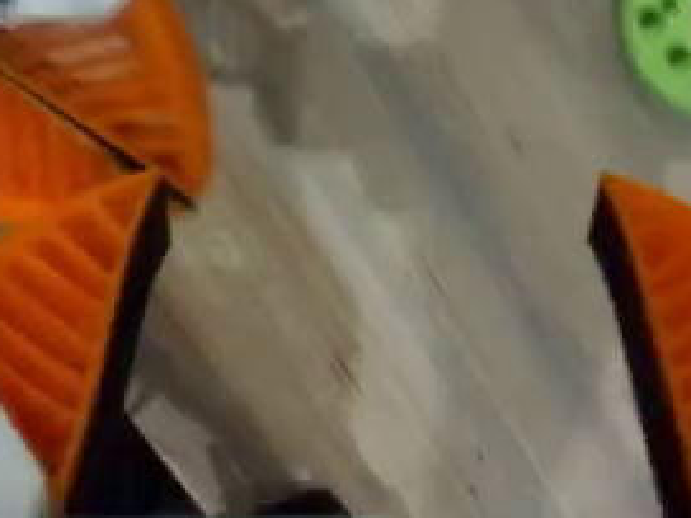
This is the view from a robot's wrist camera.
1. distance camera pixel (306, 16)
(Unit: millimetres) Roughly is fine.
377 mm
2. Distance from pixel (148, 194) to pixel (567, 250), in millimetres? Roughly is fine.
272 mm
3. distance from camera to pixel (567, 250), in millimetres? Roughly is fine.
410 mm
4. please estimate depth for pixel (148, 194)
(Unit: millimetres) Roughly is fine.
174 mm
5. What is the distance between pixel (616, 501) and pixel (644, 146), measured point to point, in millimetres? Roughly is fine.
187 mm
